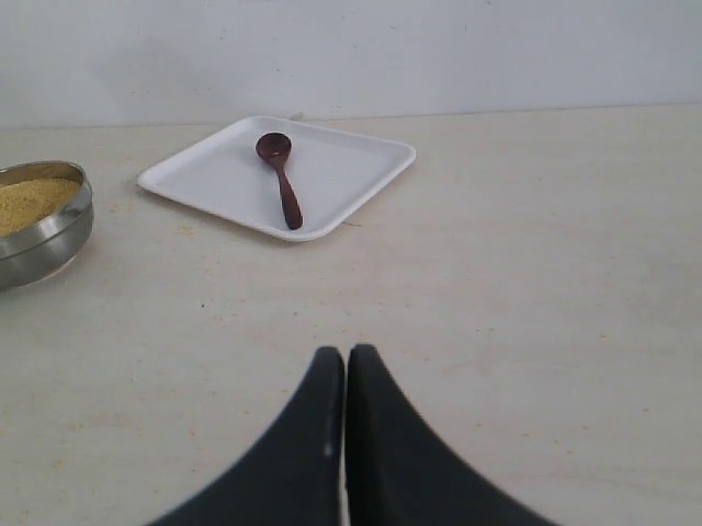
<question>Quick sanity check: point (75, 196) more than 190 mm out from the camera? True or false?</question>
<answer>True.</answer>
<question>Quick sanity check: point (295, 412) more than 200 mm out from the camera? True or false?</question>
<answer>False.</answer>
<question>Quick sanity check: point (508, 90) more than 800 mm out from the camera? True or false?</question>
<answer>False.</answer>
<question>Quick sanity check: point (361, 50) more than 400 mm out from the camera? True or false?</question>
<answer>True.</answer>
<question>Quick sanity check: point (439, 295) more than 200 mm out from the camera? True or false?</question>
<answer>True.</answer>
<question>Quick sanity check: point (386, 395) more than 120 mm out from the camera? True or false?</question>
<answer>False.</answer>
